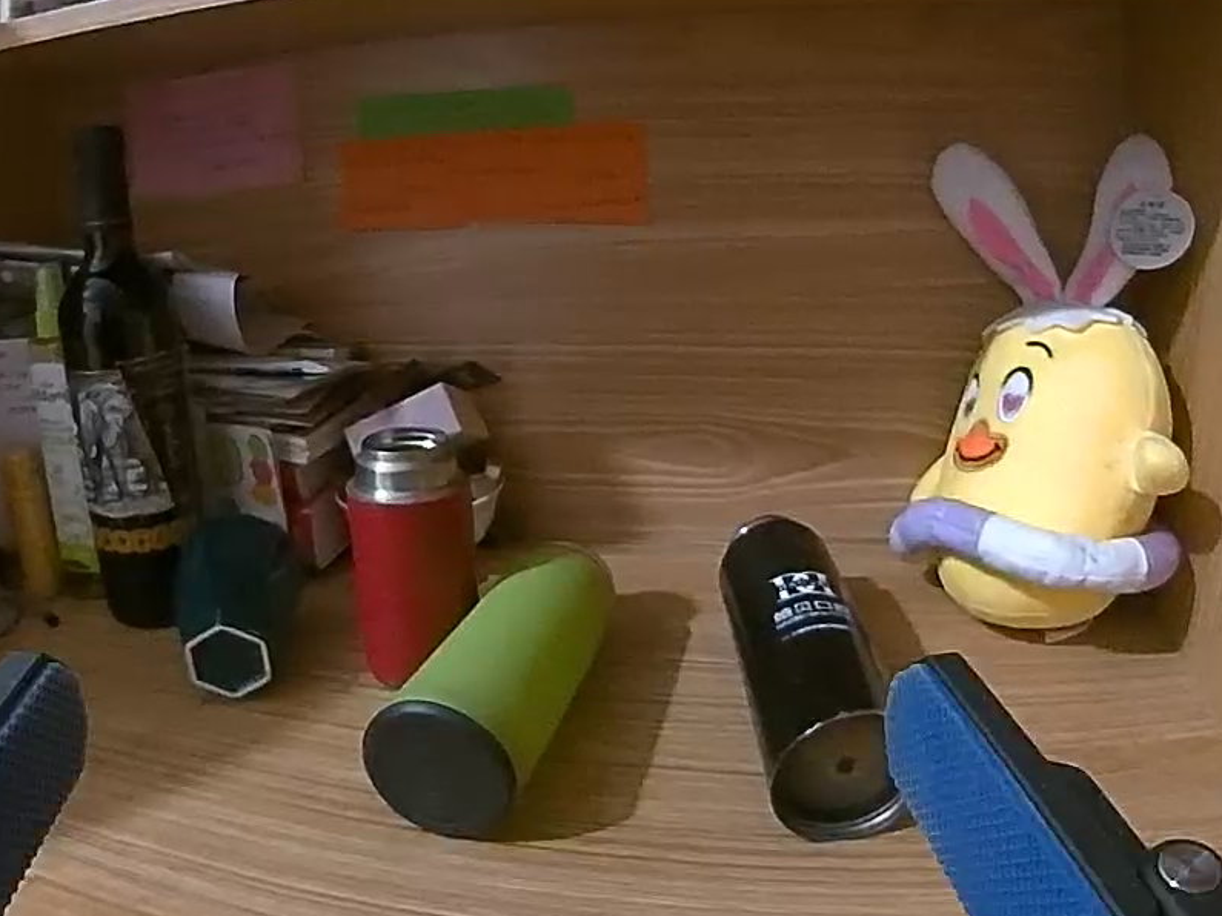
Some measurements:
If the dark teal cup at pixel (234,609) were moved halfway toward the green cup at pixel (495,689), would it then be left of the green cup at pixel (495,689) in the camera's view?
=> Yes.
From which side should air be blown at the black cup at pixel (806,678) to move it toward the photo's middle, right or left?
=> Right.
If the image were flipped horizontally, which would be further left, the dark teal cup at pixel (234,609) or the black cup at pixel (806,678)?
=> The black cup.
